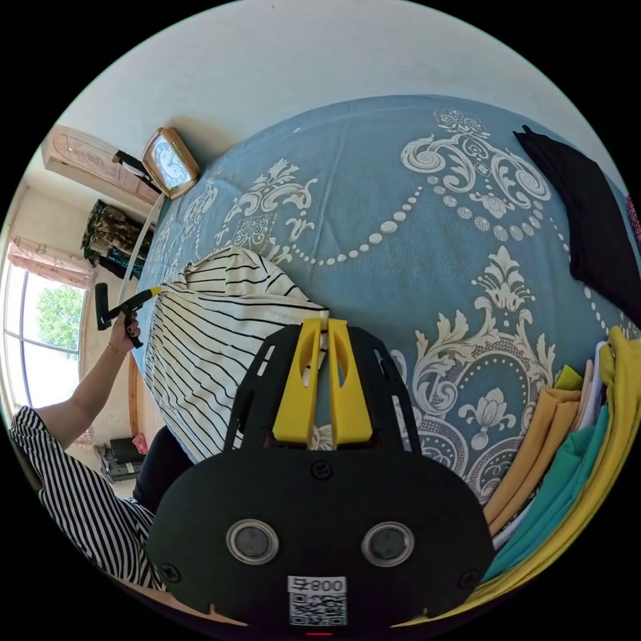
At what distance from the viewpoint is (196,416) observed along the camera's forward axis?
0.313 meters

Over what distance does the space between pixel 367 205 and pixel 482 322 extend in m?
0.223

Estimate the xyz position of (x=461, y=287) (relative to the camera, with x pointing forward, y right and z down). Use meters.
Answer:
(0.172, 0.155, -0.042)

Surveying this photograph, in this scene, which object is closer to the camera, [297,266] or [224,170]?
[297,266]

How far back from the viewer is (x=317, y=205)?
28.5 cm

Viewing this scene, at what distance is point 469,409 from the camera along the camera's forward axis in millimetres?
149

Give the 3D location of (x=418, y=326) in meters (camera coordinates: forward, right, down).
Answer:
(0.189, 0.104, 0.001)

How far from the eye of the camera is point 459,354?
0.164 meters

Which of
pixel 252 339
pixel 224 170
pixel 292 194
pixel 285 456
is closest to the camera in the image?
pixel 285 456

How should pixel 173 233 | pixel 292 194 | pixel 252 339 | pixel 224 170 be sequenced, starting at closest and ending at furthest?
1. pixel 252 339
2. pixel 292 194
3. pixel 224 170
4. pixel 173 233

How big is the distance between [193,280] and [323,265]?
0.381 meters

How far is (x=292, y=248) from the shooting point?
292 mm

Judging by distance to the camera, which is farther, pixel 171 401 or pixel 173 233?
pixel 173 233

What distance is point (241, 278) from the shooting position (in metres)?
0.316

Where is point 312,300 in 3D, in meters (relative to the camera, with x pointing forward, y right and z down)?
(0.255, -0.014, -0.035)

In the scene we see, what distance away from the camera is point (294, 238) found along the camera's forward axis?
29.5cm

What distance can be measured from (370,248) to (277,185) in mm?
292

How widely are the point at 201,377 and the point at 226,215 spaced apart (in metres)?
0.418

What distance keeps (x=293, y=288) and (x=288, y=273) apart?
0.161ft

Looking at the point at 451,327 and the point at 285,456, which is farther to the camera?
the point at 451,327

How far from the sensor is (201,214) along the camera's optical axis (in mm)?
519

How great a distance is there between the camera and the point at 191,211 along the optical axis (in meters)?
0.585

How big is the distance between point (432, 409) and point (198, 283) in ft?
1.713
